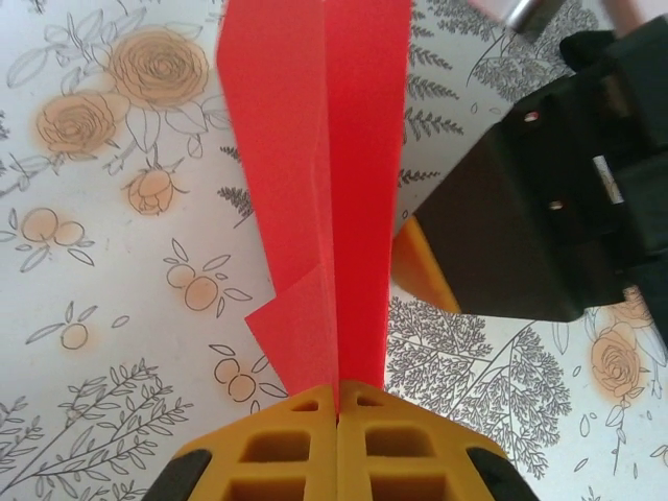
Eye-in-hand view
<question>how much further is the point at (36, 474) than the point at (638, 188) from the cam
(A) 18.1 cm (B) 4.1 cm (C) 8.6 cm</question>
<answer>(B)</answer>
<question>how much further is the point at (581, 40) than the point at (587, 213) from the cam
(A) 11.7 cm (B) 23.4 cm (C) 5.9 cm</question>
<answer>(A)</answer>
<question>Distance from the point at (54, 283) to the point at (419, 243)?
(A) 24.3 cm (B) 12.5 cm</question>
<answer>(B)</answer>
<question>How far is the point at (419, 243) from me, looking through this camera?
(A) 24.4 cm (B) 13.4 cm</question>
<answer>(B)</answer>
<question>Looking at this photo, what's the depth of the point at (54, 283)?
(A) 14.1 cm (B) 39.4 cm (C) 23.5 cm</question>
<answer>(A)</answer>
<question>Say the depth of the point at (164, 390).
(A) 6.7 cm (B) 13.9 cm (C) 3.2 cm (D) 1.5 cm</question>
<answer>(B)</answer>
